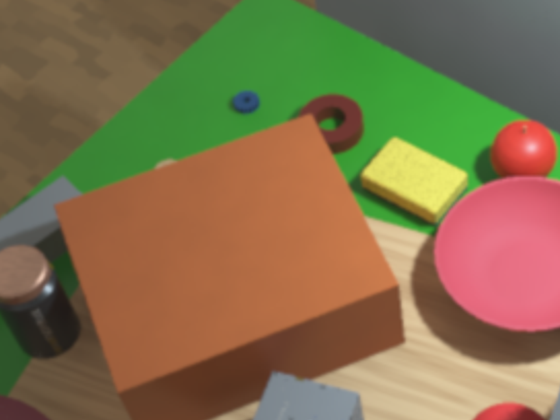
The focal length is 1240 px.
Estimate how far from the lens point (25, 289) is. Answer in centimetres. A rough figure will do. 110
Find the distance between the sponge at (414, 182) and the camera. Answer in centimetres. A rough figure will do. 122
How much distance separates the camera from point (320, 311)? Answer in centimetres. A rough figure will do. 106
